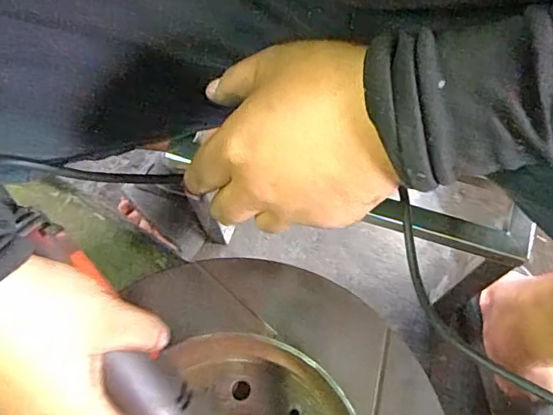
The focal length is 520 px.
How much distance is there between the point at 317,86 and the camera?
22.5cm

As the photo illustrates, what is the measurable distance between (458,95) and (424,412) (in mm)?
195

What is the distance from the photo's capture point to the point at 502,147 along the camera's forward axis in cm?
20.7

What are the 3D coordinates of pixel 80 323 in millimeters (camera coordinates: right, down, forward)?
(-85, 51, 230)

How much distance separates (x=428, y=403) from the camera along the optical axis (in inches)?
11.97

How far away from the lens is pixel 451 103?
20.0cm

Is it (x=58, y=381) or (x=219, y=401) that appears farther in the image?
(x=219, y=401)

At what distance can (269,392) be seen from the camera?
343mm

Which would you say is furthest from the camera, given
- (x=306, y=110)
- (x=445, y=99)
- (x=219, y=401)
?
(x=219, y=401)

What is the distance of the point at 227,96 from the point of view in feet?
0.906

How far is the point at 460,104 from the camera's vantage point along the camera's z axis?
199 mm

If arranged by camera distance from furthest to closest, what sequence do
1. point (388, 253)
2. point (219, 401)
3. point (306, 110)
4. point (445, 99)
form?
point (388, 253), point (219, 401), point (306, 110), point (445, 99)

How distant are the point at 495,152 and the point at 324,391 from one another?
19.6 cm

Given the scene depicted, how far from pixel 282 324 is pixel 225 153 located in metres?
0.140

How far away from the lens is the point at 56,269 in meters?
0.231

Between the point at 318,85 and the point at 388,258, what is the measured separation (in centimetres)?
42.3

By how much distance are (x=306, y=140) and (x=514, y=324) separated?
1.166ft

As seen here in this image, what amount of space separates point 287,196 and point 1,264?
0.406 ft

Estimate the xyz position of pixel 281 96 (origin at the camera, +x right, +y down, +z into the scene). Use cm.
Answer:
(0.3, -4.8, 23.2)

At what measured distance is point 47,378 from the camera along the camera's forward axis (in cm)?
21.7

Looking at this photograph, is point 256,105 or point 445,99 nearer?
point 445,99

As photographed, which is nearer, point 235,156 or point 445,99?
point 445,99

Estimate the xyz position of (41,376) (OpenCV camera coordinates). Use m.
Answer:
(-0.097, 0.070, 0.215)
